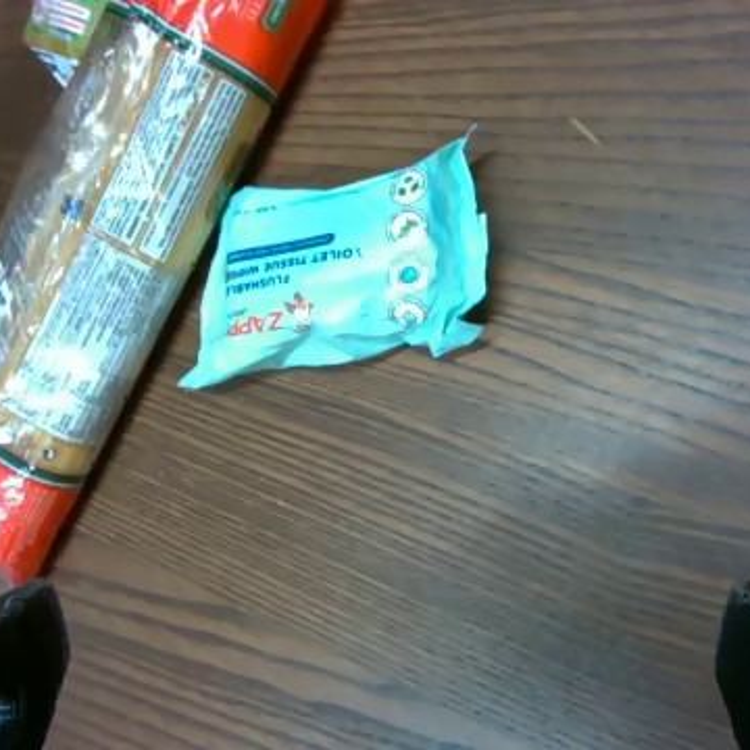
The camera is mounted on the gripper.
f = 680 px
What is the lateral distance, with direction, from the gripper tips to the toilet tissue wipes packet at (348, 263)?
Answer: Left 1.4 cm
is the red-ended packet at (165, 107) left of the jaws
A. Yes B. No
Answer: A. Yes
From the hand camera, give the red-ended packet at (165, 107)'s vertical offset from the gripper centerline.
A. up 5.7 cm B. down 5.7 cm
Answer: A. up 5.7 cm
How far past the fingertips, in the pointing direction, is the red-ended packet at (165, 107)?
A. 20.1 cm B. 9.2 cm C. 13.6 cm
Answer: A. 20.1 cm
